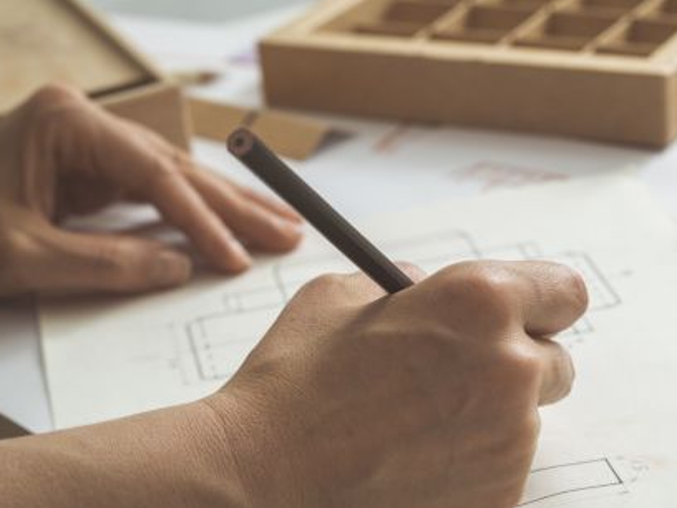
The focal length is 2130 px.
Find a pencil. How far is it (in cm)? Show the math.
Location: (316, 210)
Edge pixels: (231, 135), (402, 289)
Size in the image = sqrt((402 - 231)**2 + (289 - 135)**2) = 230 px
Actual size ~ 8.4 cm
Distance from the camera = focal length * actual size / size in the image = 2130 * 8.4 / 230 = 77.8 cm
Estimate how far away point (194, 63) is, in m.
1.199
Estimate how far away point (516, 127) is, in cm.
108.1
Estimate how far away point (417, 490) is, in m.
0.753
